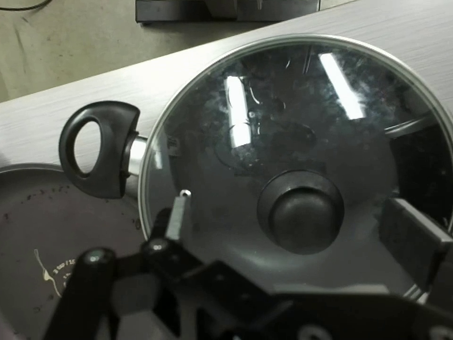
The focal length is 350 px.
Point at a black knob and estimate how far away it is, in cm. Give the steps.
Location: (299, 206)
Edge pixels: (262, 191), (339, 230)
Size in the image = sqrt((339 - 262)^2 + (230 - 191)^2) = 86 px
Real size ≈ 5.7 cm
Depth = focal length * real size / size in the image = 350 * 5.7 / 86 = 23.2 cm
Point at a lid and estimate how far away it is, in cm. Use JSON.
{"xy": [306, 132], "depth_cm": 24.6}
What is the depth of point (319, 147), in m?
0.25
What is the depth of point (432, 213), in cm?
25.4
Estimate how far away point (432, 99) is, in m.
0.24
